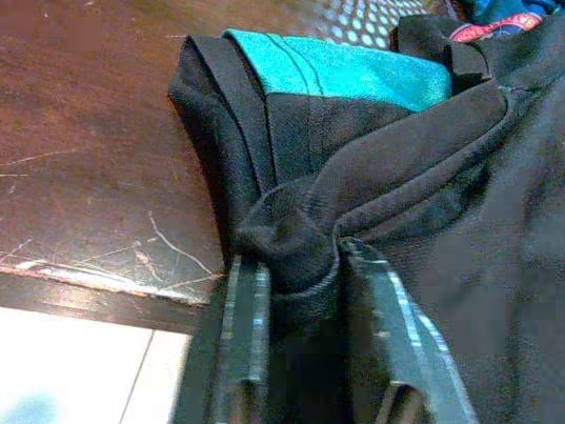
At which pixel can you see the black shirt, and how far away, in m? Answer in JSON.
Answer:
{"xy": [439, 212], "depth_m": 0.123}

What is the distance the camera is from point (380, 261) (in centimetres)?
8.4

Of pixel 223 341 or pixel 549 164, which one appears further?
pixel 549 164

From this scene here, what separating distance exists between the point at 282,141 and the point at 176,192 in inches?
1.37

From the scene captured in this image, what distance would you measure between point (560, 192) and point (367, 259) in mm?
93

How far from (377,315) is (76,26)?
0.141 metres

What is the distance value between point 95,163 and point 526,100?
15.7 cm

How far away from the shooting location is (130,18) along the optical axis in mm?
162

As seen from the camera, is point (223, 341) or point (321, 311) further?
point (321, 311)

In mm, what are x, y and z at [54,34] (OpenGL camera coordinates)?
(-77, 60, -140)

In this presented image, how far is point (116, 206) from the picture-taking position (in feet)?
0.370

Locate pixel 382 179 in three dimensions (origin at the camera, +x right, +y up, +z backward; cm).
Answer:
(2.6, 0.9, -11.3)

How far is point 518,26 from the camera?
11.14 inches

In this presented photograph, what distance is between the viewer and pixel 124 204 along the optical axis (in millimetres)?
114

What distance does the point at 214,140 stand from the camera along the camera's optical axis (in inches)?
4.81

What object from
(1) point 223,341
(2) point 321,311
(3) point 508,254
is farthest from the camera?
(3) point 508,254

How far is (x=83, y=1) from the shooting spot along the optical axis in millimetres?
156

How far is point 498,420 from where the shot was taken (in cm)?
10.4
